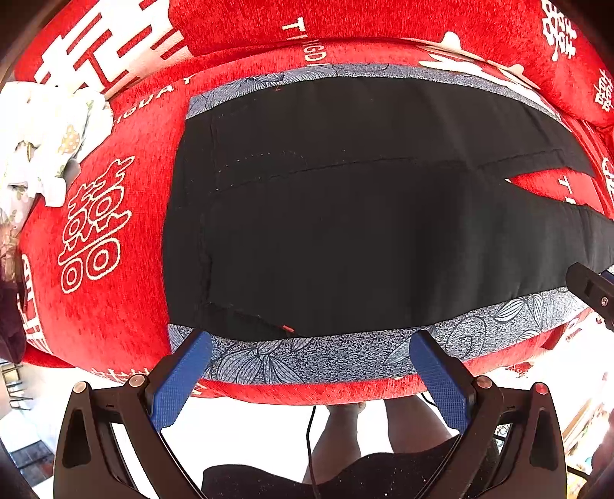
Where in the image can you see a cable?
(308, 435)

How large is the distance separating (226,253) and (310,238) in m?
0.073

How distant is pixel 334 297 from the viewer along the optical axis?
180 millimetres

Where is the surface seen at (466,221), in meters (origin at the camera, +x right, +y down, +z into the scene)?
(0.131, -0.034, 0.165)

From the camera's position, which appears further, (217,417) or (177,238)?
(217,417)

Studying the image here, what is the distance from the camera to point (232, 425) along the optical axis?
738 mm

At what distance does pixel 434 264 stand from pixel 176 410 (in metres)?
0.189

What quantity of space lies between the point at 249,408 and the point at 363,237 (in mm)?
838

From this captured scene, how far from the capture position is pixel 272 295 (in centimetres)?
18.6

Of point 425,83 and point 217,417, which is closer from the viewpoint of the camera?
point 425,83

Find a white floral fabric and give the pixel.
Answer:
(42, 138)

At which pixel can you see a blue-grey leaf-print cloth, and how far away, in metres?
(326, 357), 0.178 metres

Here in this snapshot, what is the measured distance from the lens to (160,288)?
0.216m

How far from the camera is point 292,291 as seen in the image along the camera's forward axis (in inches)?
7.26

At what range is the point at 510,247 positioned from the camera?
164 mm

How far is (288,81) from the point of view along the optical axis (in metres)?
0.225

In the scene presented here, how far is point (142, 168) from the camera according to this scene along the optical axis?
23.7 cm

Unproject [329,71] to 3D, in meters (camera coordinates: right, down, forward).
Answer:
(0.025, -0.234, 0.223)

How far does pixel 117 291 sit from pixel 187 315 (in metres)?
0.113

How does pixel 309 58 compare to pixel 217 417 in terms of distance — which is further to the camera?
pixel 217 417
